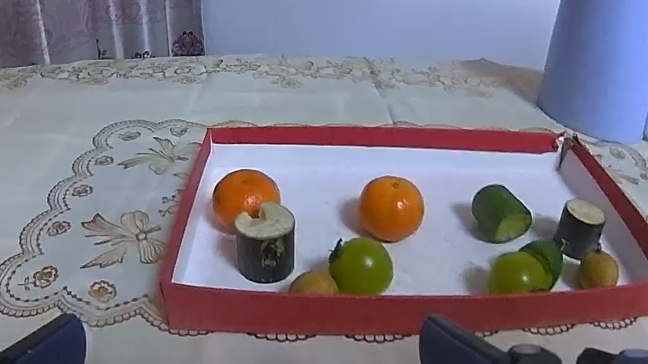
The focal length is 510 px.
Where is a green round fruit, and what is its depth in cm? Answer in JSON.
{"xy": [360, 266], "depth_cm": 26.1}
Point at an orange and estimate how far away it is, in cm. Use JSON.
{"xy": [389, 208], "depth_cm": 30.4}
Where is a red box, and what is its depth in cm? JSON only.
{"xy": [438, 263], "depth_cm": 30.3}
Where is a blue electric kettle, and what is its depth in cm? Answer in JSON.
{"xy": [605, 76], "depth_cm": 44.8}
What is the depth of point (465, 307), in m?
0.237
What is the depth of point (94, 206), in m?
0.366
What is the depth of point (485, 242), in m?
0.320
